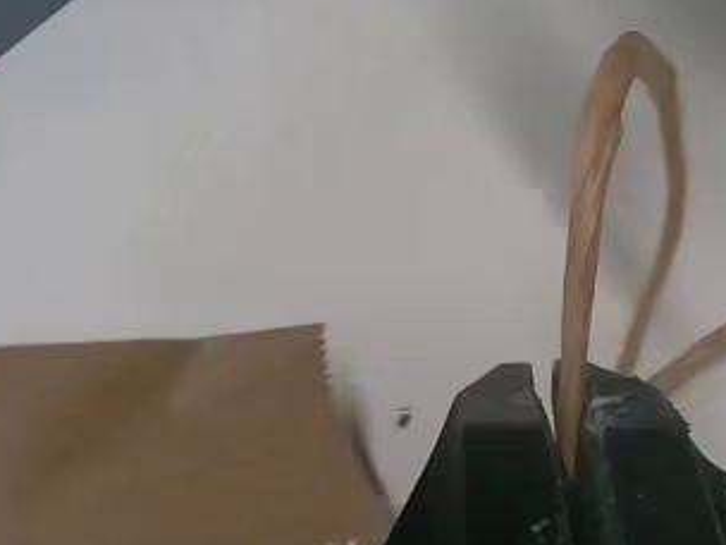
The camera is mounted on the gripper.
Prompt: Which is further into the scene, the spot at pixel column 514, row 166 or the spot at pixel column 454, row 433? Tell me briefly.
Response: I think the spot at pixel column 514, row 166.

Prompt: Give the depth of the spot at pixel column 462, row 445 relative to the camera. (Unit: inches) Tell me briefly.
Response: Roughly 3.0 in from the viewpoint.

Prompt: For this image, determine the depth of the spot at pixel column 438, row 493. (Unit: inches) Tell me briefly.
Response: The camera is 2.9 in from the spot at pixel column 438, row 493.

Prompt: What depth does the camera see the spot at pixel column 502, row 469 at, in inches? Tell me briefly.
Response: Estimated at 2.8 in.

